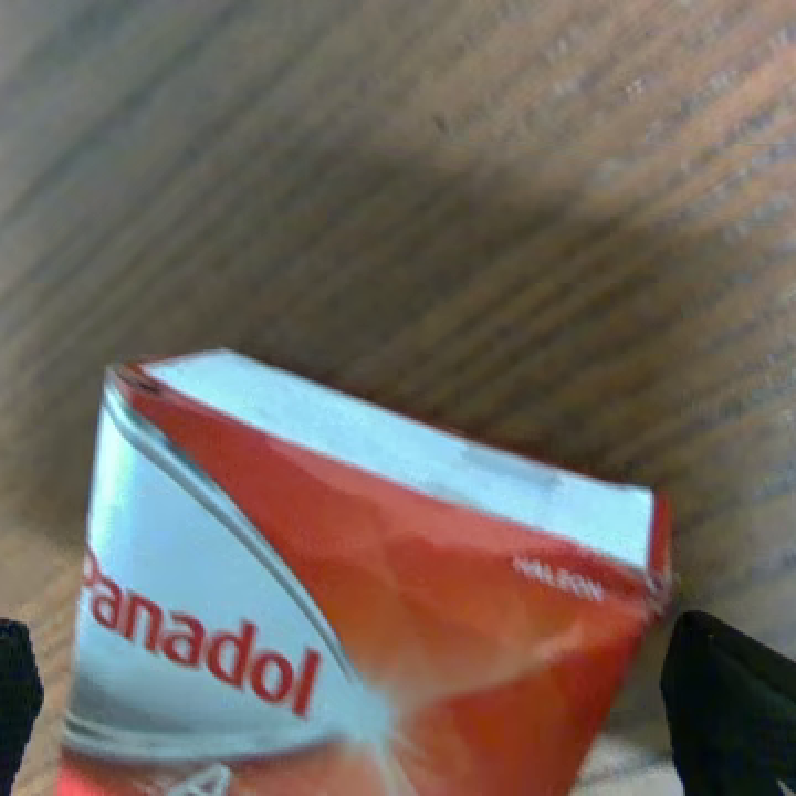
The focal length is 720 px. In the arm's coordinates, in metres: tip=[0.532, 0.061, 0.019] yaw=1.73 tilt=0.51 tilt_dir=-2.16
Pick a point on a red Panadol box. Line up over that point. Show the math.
Red Panadol box: pixel (374, 593)
Where the gripper would land: (325, 653)
Offset right in the image ≈ 0.009 m
Offset up in the image ≈ 0.013 m
Image right, in the arm's axes = (cos(yaw), sin(yaw)) = (cos(1.73), sin(1.73)) = (-0.159, 0.987)
Image up, in the arm's axes = (-sin(yaw), cos(yaw)) = (-0.987, -0.159)
Move = offset right × image right + offset up × image up = 0.009 × (-0.159, 0.987) + 0.013 × (-0.987, -0.159) = (-0.014, 0.007) m
New position = tip + move = (0.532, 0.061) + (-0.014, 0.007) = (0.518, 0.068) m
Length of the move = √((-0.014)² + 0.007²) = 0.016 m
Lined up already (within 0.02 m)? 0.016 < 0.02, so yes
